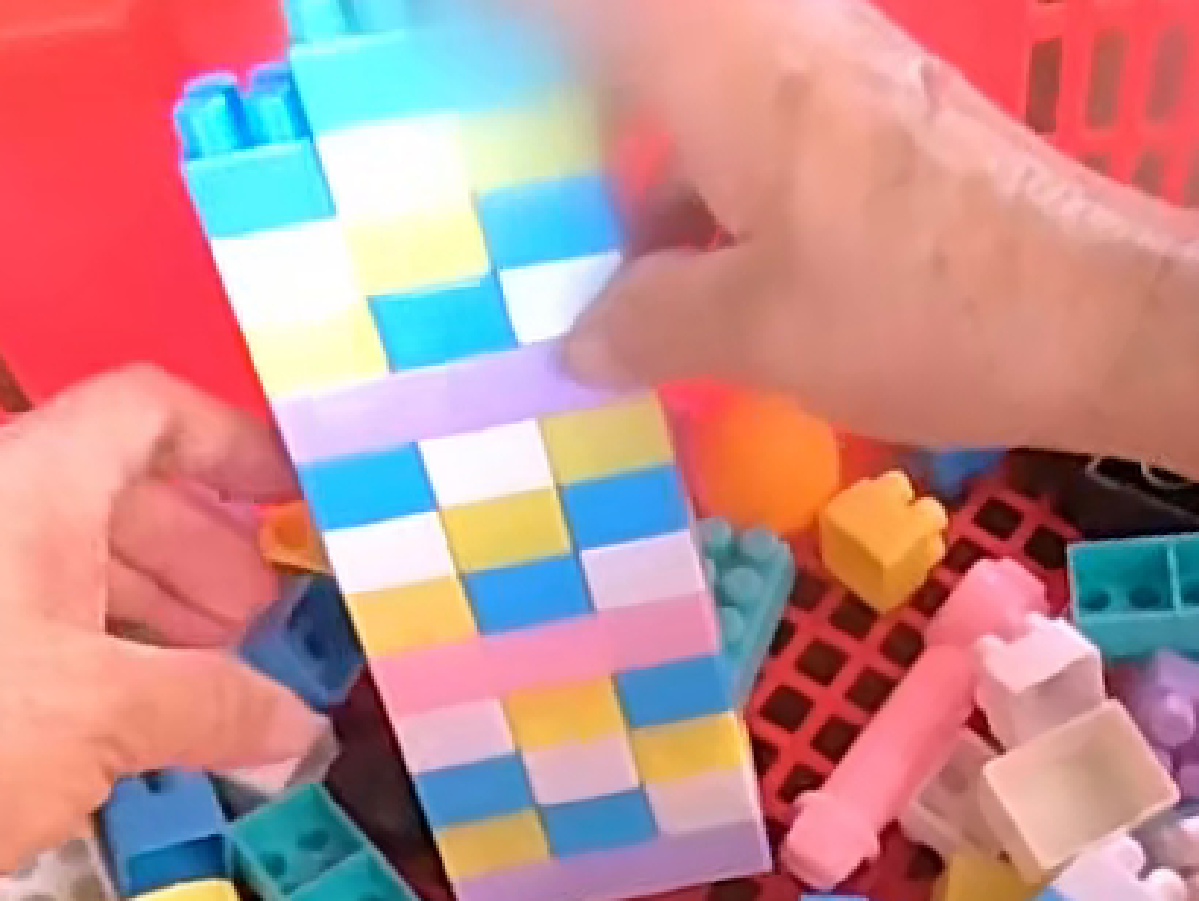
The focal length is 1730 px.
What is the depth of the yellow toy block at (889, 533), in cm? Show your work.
Edges: (909, 477), (828, 575)
Actual span: about 3.1 cm
Span in pixels = sqrt((909 - 828)^2 + (575 - 477)^2) = 127 px
Distance from the camera = focal length * actual span / span in pixels = 1730 * 3.1 / 127 = 42.2 cm
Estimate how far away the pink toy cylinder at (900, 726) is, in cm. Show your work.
Edges: (1025, 571), (799, 881)
Actual span: about 8.9 cm
Span in pixels = sqrt((1025 - 799)^2 + (881 - 571)^2) = 384 px
Distance from the camera = focal length * actual span / span in pixels = 1730 * 8.9 / 384 = 40.1 cm
